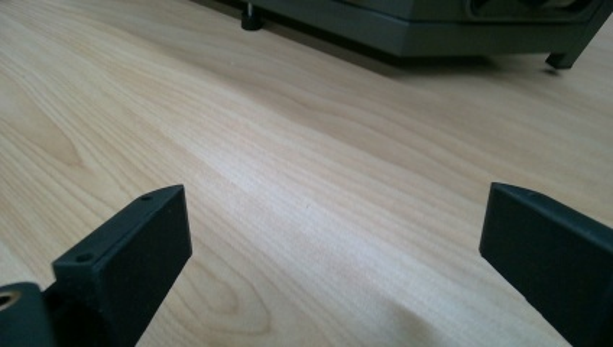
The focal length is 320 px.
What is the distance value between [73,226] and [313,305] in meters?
0.071

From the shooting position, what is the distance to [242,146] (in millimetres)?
114

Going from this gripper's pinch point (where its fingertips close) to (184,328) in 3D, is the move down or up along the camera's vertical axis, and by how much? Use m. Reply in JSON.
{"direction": "down", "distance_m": 0.030}

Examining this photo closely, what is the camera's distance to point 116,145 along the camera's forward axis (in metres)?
0.109

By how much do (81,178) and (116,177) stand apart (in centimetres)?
1.1

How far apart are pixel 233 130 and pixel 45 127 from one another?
6.7cm

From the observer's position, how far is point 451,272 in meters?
0.087

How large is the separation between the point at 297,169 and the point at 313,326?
0.050 metres

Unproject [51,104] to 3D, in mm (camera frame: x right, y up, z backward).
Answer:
(-99, 27, -121)

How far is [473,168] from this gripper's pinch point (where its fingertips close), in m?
0.055

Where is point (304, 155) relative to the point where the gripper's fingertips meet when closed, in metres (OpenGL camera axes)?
(-0.009, 0.013, -0.001)

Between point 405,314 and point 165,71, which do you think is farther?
point 165,71

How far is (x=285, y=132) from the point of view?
0.121 metres

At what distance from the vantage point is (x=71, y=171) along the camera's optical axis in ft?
0.330

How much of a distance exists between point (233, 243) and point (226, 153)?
3.6cm

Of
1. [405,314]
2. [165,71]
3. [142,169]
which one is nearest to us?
[405,314]

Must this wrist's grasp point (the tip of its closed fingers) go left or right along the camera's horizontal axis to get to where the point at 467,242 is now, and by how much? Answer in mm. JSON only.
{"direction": "right", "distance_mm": 40}

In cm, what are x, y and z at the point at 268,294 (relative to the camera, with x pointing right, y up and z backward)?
(-1.0, -3.1, -8.0)

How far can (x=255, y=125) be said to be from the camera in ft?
0.401

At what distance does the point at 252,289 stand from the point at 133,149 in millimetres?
66

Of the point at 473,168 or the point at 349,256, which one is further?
the point at 473,168

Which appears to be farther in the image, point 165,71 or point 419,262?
point 165,71

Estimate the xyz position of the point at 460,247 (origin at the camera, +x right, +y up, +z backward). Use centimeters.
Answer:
(4.6, -2.2, -9.3)

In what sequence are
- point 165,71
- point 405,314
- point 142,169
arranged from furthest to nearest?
point 165,71
point 142,169
point 405,314

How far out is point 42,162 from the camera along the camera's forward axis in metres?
0.102

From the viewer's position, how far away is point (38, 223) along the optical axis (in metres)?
0.088

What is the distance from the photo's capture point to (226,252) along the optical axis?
0.087 metres
